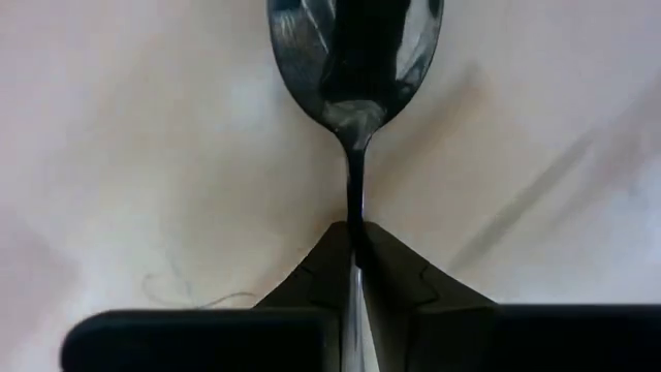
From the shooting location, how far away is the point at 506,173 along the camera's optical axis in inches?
4.22

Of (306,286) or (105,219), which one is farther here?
(105,219)

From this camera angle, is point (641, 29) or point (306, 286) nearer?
point (306, 286)

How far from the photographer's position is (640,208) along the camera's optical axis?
11.0 centimetres

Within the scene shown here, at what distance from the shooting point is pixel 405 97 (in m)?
0.10

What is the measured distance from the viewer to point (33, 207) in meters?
0.11

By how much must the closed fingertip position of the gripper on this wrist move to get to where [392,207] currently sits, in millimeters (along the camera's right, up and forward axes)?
(10, 11, 0)

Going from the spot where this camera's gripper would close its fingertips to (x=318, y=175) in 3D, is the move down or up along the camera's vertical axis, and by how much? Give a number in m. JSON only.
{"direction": "up", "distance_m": 0.021}

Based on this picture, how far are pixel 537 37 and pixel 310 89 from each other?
7.0cm

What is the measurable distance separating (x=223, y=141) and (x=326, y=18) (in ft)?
0.15

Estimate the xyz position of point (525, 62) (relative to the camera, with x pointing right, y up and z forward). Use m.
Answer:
(0.059, 0.036, 0.100)

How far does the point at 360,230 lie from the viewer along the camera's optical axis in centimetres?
10.3

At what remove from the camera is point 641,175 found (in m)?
0.11

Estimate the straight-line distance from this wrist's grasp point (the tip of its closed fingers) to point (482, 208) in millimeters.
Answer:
41

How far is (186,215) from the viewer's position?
0.11m

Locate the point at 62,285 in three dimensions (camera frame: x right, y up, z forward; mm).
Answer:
(-92, -35, 114)

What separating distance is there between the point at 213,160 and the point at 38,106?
0.06 metres

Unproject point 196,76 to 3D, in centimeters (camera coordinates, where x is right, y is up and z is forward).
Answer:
(-3.9, 3.2, 10.0)

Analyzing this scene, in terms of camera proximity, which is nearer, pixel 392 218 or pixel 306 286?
pixel 306 286

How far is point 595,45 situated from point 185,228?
5.48 inches

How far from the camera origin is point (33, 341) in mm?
119

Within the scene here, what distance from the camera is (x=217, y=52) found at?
0.10 metres

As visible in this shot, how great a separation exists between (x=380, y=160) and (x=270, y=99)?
0.04m

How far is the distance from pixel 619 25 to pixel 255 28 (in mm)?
107

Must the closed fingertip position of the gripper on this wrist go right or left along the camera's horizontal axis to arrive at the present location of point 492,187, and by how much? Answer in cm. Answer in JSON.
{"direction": "right", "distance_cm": 4.2}
